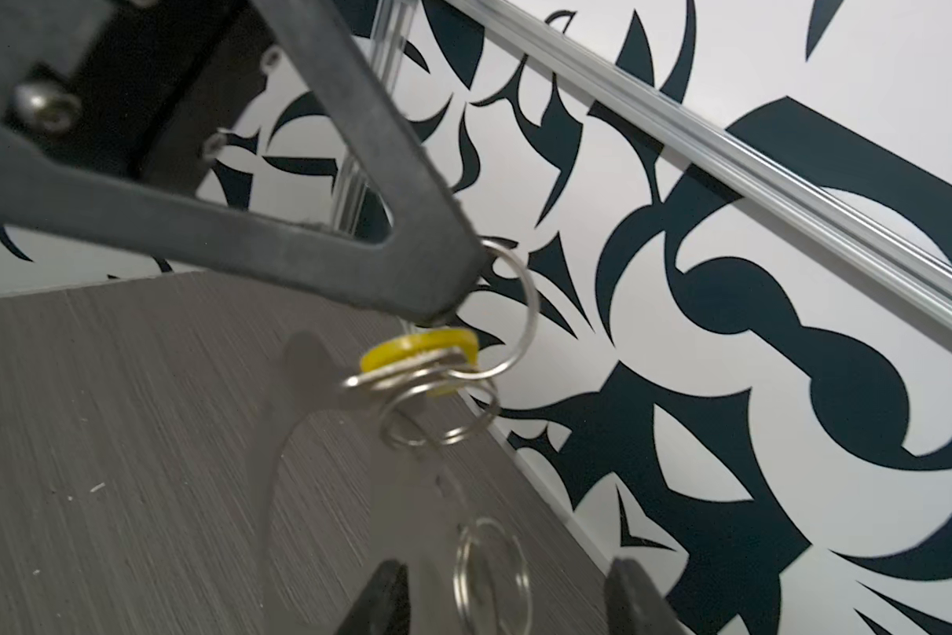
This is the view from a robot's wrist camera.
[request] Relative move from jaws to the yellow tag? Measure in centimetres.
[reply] 0.7 centimeters left / 3.6 centimeters up / 1.9 centimeters forward
